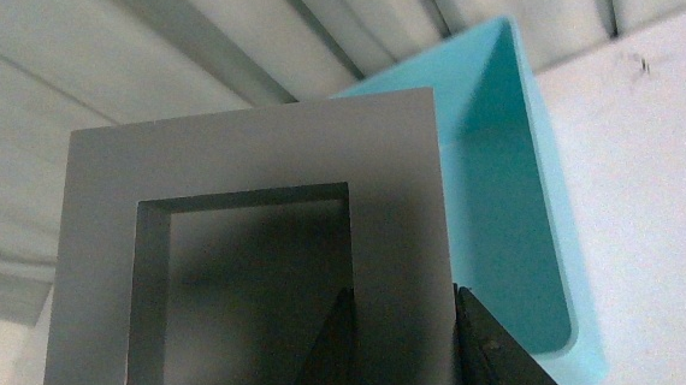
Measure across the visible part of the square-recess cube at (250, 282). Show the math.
Real size ≈ 8.3 cm
Endpoints: (56, 283), (451, 281)
Apparent size = √((451 − 56)² + (283 − 281)²) = 395 px
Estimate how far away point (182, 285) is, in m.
0.112
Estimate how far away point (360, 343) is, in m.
0.090
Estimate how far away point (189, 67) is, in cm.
42.7
